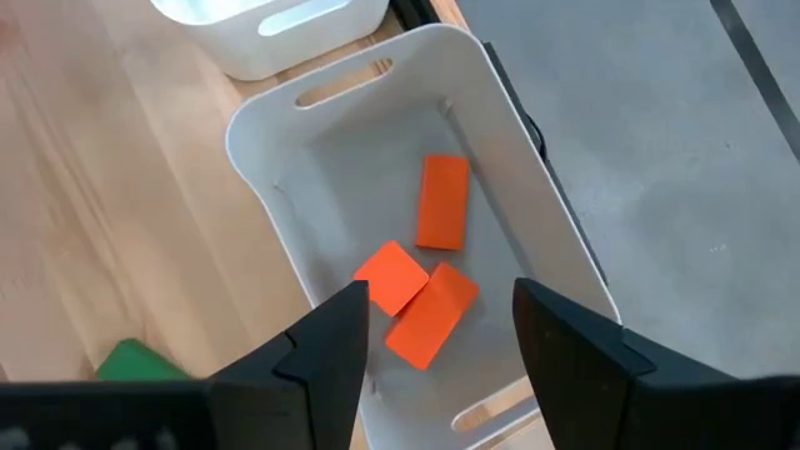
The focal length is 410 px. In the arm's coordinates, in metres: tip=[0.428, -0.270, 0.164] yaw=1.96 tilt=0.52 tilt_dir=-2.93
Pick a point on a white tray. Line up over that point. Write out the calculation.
White tray: pixel (326, 156)
Where the gripper would land: (407, 292)
Gap right in the image ~ -0.049 m
Gap up in the image ~ 0.089 m
Image right, in the arm's axes = (cos(yaw), sin(yaw)) = (cos(1.96), sin(1.96)) = (-0.379, 0.925)
Image up, in the arm's axes = (-sin(yaw), cos(yaw)) = (-0.925, -0.379)
Move = gap right * image right + gap up * image up = -0.049 * (-0.379, 0.925) + 0.089 * (-0.925, -0.379) = (-0.064, -0.079) m
New position = tip + move = (0.428, -0.270) + (-0.064, -0.079) = (0.364, -0.349) m
Distance to move = sqrt((-0.064)**2 + (-0.079)**2) = 0.102 m
Already lined up (within 0.02 m)? 0.102 >= 0.02, so no
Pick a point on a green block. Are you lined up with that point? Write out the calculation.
Green block: pixel (134, 363)
Where the gripper would land: (407, 292)
Gap right in the image ~ -0.158 m
Gap up in the image ~ -0.043 m
Image right, in the arm's axes = (cos(yaw), sin(yaw)) = (cos(1.96), sin(1.96)) = (-0.379, 0.925)
Image up, in the arm's axes = (-sin(yaw), cos(yaw)) = (-0.925, -0.379)
Move = gap right * image right + gap up * image up = -0.158 * (-0.379, 0.925) + (-0.043) * (-0.925, -0.379) = (0.100, -0.130) m
New position = tip + move = (0.428, -0.270) + (0.100, -0.130) = (0.528, -0.400) m
Distance to move = sqrt(0.100**2 + (-0.130)**2) = 0.164 m
Lined up (within 0.02 m)? 0.164 >= 0.02, so no
